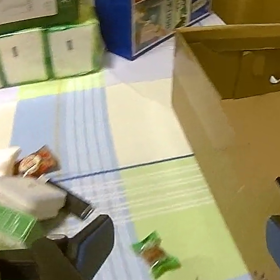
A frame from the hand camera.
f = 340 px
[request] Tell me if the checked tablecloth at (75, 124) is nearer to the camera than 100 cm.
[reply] yes
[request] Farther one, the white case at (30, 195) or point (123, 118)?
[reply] point (123, 118)
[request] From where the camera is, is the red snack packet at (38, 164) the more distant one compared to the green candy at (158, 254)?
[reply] yes
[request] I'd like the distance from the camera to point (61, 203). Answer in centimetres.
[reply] 36.1 cm
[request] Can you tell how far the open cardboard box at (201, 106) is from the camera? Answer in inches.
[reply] 14.3 in
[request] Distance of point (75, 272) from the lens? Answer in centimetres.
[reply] 8.2 cm
